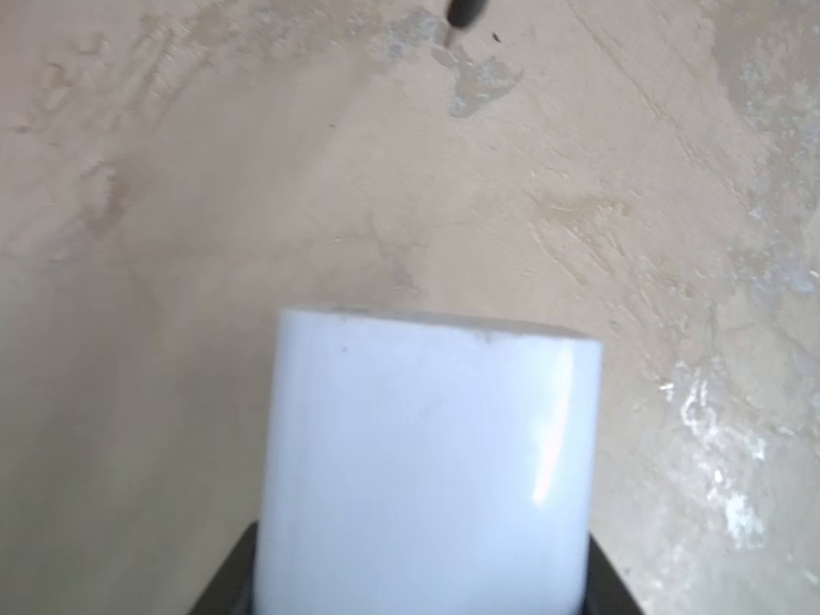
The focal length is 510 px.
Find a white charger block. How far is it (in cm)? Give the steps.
Location: (425, 487)
Edge pixels: (262, 497), (588, 527)
Apparent size = sqrt((588 - 262)^2 + (527 - 497)^2) = 327 px
True size: about 4.5 cm
Depth = focal length * true size / apparent size = 510 * 4.5 / 327 = 7.0 cm
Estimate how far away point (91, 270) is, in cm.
19.5
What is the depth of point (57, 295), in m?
0.193
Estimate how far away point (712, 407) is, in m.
0.169
